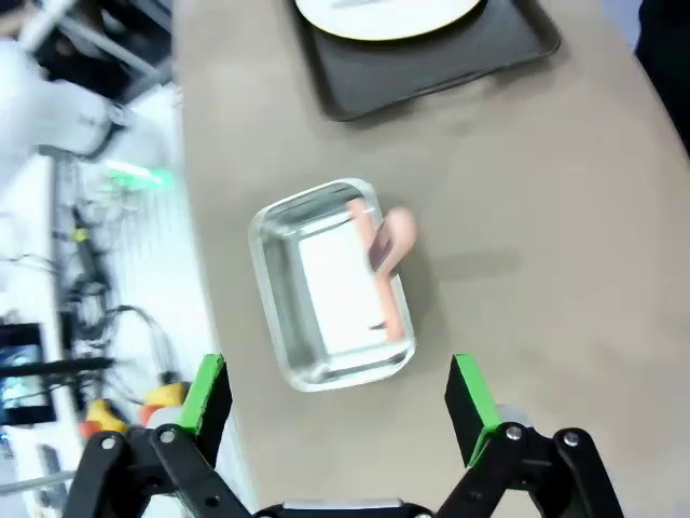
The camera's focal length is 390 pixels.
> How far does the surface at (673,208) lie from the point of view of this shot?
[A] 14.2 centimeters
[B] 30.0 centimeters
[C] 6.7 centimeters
B
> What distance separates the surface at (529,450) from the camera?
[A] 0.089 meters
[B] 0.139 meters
A
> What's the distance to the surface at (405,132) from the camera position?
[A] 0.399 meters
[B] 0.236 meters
A
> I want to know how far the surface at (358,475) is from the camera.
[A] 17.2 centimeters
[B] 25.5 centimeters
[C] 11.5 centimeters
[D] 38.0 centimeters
D
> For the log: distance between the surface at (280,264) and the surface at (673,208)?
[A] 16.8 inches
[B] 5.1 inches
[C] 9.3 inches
A
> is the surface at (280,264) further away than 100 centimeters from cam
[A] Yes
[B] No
B
